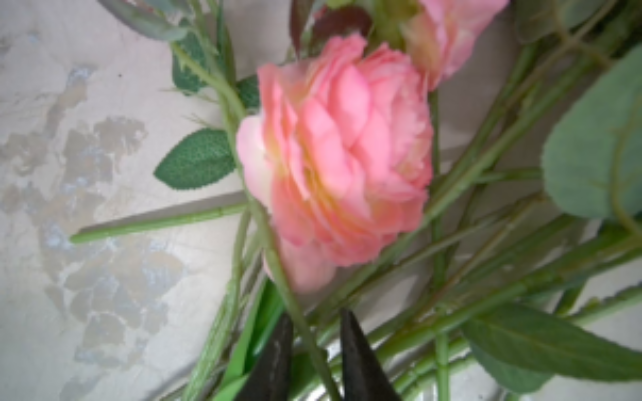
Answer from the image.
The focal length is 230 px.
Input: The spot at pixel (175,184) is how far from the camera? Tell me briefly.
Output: Close to 13.3 cm.
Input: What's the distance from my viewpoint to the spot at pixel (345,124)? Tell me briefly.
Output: Depth: 6.7 cm.
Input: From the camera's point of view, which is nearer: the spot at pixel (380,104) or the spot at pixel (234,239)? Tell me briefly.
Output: Looks like the spot at pixel (380,104).
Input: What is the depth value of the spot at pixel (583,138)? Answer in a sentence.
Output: That's 6.2 cm.
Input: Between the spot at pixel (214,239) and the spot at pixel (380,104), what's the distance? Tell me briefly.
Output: Straight line: 11.4 cm.
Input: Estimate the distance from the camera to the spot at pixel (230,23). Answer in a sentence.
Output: It's about 13.8 cm away.
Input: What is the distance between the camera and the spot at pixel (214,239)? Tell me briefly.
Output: About 13.3 cm from the camera.
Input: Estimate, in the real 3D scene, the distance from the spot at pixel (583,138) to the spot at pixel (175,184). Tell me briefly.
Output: Approximately 17.2 cm.
